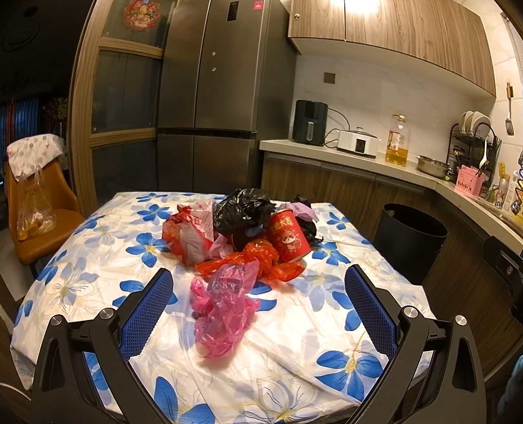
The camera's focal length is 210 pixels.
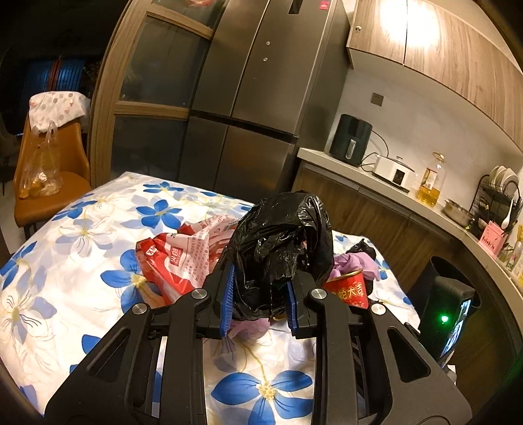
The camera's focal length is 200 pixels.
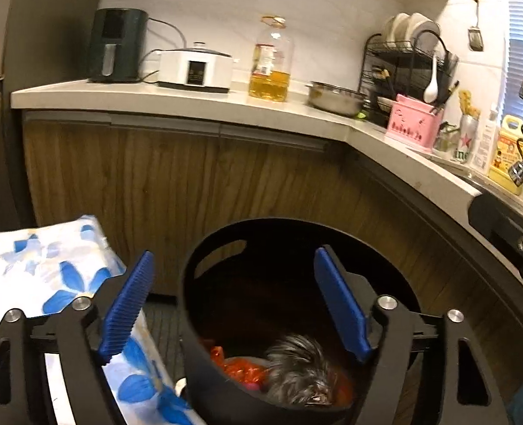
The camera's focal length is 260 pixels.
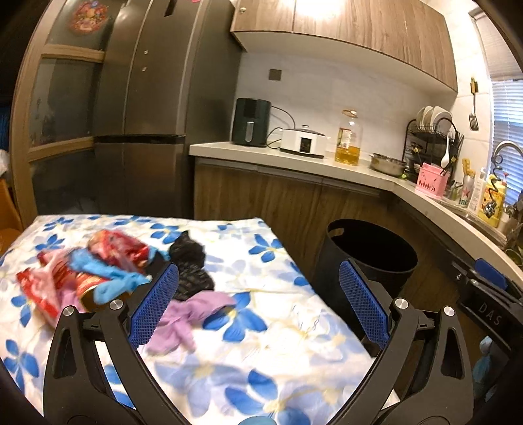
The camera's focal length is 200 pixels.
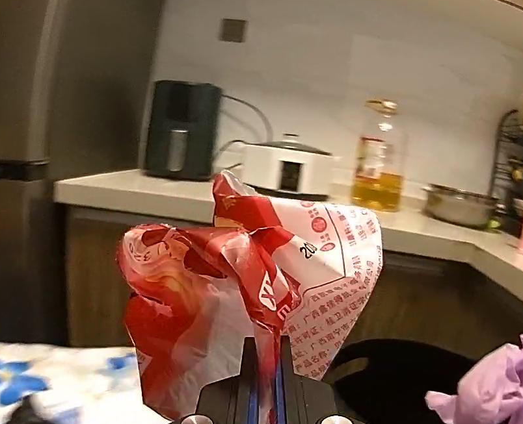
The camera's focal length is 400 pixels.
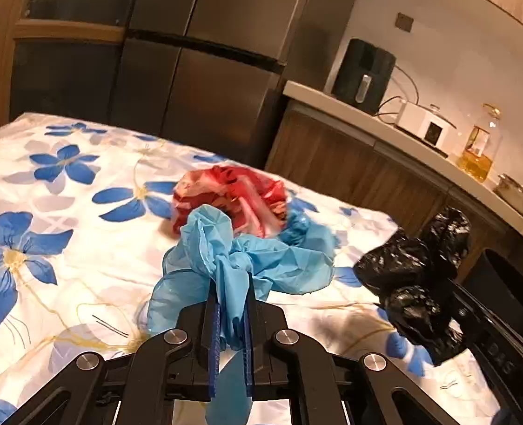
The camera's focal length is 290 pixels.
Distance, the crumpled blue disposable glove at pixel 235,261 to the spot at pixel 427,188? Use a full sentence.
A string stretched from the crumpled blue disposable glove at pixel 235,261 to the spot at pixel 427,188 would measure 877mm.
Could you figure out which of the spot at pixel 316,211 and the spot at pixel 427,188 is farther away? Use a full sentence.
Of the pair the spot at pixel 316,211 and the spot at pixel 427,188, the one farther out is the spot at pixel 427,188.
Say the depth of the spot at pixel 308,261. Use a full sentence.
The spot at pixel 308,261 is at a depth of 144mm.
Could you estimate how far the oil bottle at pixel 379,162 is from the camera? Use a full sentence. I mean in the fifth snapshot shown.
Looking through the camera, the oil bottle at pixel 379,162 is about 1139mm away.
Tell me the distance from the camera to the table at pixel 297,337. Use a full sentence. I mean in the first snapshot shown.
Along the camera's viewing axis, the table at pixel 297,337 is 244mm out.
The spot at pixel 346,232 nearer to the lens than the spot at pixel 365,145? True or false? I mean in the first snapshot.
True
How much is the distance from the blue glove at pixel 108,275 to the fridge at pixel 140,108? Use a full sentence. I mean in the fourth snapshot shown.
In the real scene, the blue glove at pixel 108,275 and the fridge at pixel 140,108 are separated by 870mm, point to point.
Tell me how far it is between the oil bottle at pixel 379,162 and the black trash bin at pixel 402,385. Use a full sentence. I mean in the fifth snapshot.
From the oil bottle at pixel 379,162 to the black trash bin at pixel 402,385 it is 795mm.
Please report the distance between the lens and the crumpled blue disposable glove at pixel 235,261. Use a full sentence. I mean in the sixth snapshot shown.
The z-distance from the camera to the crumpled blue disposable glove at pixel 235,261 is 120mm.
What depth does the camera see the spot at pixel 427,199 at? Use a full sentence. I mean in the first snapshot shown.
The range from the camera to the spot at pixel 427,199 is 849mm.
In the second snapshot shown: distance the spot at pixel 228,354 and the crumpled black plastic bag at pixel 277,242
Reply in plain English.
Straight-line distance, the spot at pixel 228,354 to the crumpled black plastic bag at pixel 277,242: 146mm.
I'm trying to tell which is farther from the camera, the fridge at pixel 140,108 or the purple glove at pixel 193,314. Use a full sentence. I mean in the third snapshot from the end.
When the fridge at pixel 140,108 and the purple glove at pixel 193,314 are compared by camera distance, the farther is the fridge.
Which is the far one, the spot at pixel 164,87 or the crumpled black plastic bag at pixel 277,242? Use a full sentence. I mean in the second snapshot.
Of the spot at pixel 164,87 and the crumpled black plastic bag at pixel 277,242, the more distant from the viewpoint is the spot at pixel 164,87.
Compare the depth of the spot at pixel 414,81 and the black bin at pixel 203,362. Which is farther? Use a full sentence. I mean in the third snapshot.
Measured from the camera, the farther of the spot at pixel 414,81 and the black bin at pixel 203,362 is the spot at pixel 414,81.
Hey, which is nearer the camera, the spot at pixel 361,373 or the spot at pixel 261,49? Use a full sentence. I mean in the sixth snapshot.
In the comparison between the spot at pixel 361,373 and the spot at pixel 261,49, the closer to the camera is the spot at pixel 361,373.
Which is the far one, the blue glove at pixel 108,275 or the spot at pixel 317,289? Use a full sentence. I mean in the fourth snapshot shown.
Of the blue glove at pixel 108,275 and the spot at pixel 317,289, the one farther from the camera is the spot at pixel 317,289.
